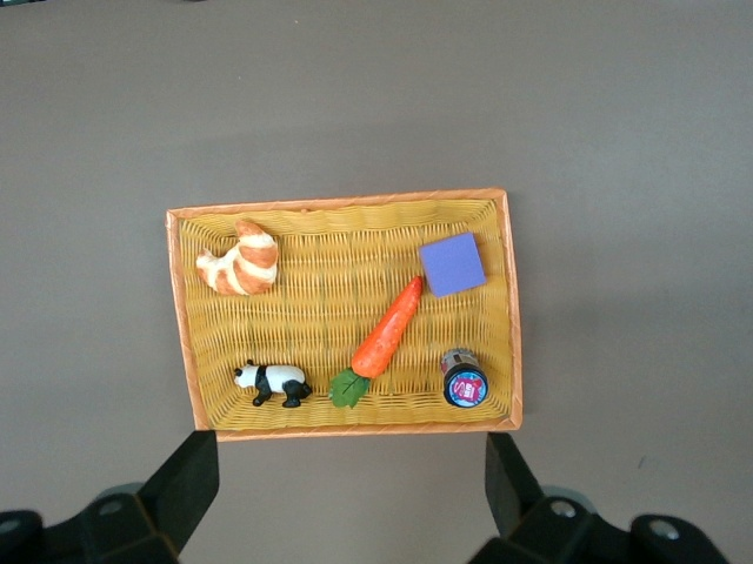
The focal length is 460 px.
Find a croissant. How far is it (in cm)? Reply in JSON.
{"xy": [247, 269], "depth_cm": 54.3}
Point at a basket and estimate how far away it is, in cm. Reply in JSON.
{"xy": [348, 249], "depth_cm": 58.5}
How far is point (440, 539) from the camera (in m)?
0.62
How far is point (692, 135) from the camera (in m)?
0.56
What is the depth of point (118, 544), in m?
0.09
